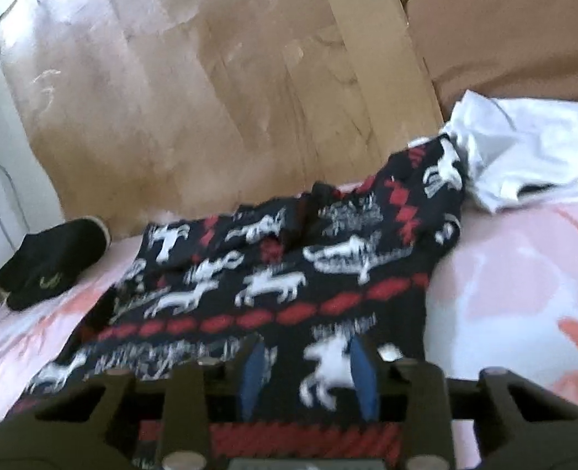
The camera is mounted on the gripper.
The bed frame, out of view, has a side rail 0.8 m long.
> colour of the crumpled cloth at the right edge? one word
White
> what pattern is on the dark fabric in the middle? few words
white animal figures and red bands
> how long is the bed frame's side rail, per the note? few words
0.8 m
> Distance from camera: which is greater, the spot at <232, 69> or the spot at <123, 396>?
the spot at <232, 69>
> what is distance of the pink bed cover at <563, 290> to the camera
about 20.6 cm
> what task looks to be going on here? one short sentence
The gripper seems to be folding or handling a piece of clothing.
